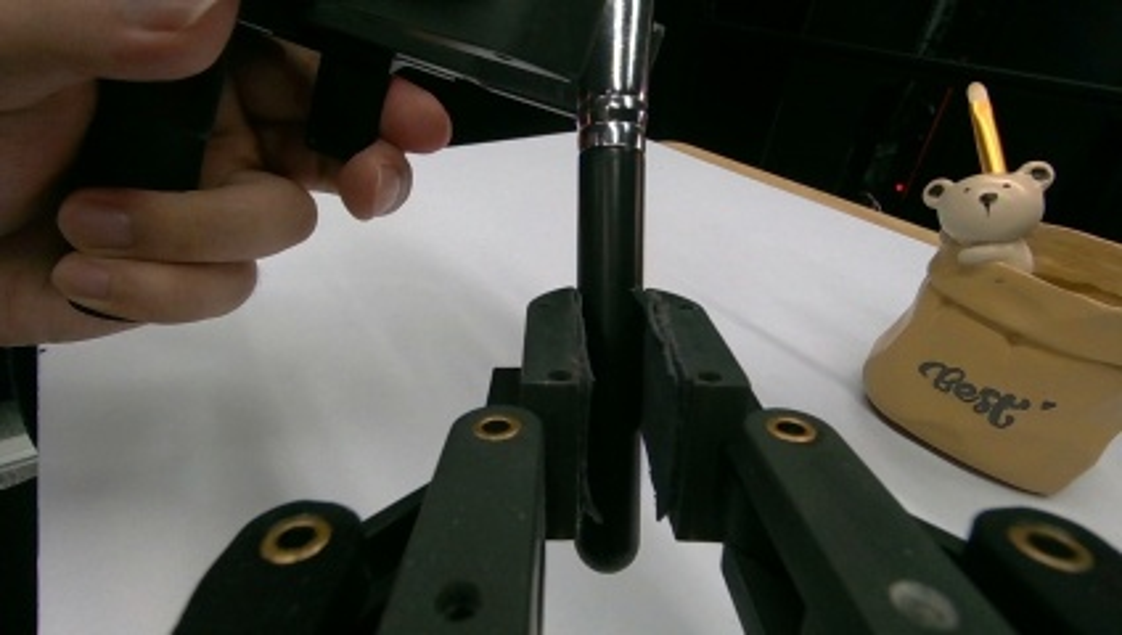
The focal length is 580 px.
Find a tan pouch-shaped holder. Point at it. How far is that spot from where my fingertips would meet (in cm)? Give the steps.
Where the fingertips would meet: at (605, 350), depth ≈ 11.2 cm
Tan pouch-shaped holder: at (996, 363), depth ≈ 19.2 cm
Forward = object depth − fingertip depth = 19.2 − 11.2 = 8.0 cm
Right of the fingertips ≈ 13.8 cm
Down from the fingertips ≈ 0.9 cm
Straight-line distance = √(forward² + right² + down²) = √(8.0² + 13.8² + 0.9²) = 16.0 cm
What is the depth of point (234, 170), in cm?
15.3
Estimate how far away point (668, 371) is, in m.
0.078
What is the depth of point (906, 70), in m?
1.015
